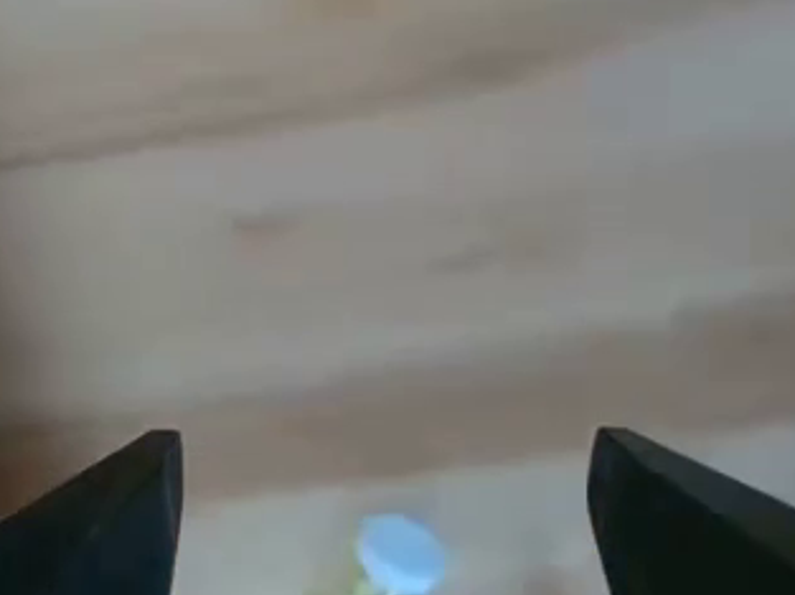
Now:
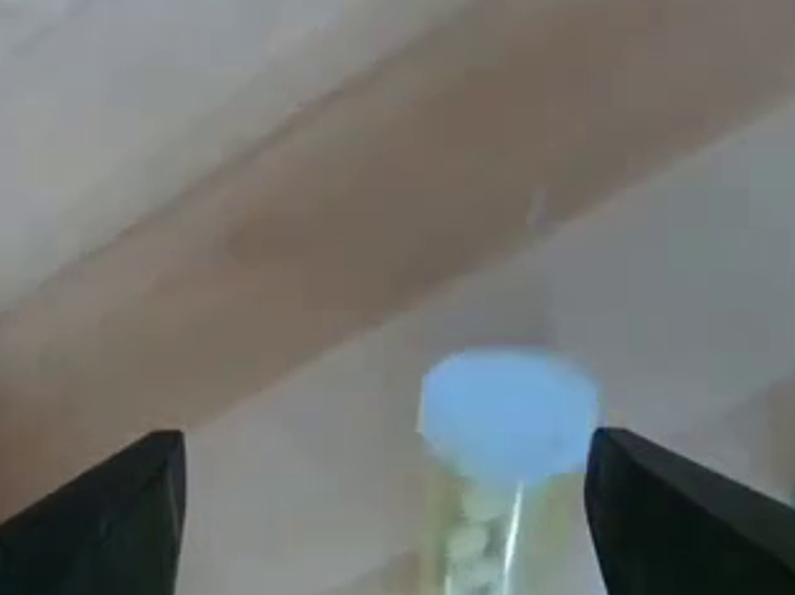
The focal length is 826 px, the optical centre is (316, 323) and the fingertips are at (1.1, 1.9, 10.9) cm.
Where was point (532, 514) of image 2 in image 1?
out of view
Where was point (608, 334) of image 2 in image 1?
[458, 529]
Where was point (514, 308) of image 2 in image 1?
[416, 502]
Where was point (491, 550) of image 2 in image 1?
out of view
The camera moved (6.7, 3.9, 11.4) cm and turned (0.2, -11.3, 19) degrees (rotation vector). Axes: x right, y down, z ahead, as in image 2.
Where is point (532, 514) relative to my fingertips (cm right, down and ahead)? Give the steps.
In image 1: out of view, so can't triangulate
Depth ≈ 14.6 cm
Right of the camera = (x − centre x) × depth / focal length = (532 − 316) × 14.6 / 826 = 3.8 cm
Down from the camera = (y − centre y) × depth / focal length = (514 − 323) × 14.6 / 826 = 3.4 cm
Offset = (right, down, depth) − fingertips = (3.8, 3.4, 14.6) − (1.1, 1.9, 10.9) = (2.7, 1.5, 3.7) cm
Between the fingers? no
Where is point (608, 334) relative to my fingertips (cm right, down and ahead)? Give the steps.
In image 1: (458, 529)
Lens distortion: small
Corrected for the turn = (458, 529) rotated by (-0.2, 11.3, -19) degrees = (697, 456)
Shift in y = 456 − 334 = 122 px
Pixels from centre = 456 − 323 = 133 px
Depth = (focal length × move down − pixels from centre × move ahead) / shift = (826 × 3.9 − 133 × 11.4) / 122 = (3221.4 − 1516.2) / 122 = 1705.2 / 122 = 14.0 cm
Right of the camera = (x − centre x) × depth / focal length = (608 − 316) × 14.0 / 826 = 4.9 cm
Down from the camera = (y − centre y) × depth / focal length = (334 − 323) × 14.0 / 826 = 0.2 cm
Offset = (right, down, depth) − fingertips = (4.9, 0.2, 14.0) − (1.1, 1.9, 10.9) = (3.8, -1.7, 3.1) cm
Between the fingers? no
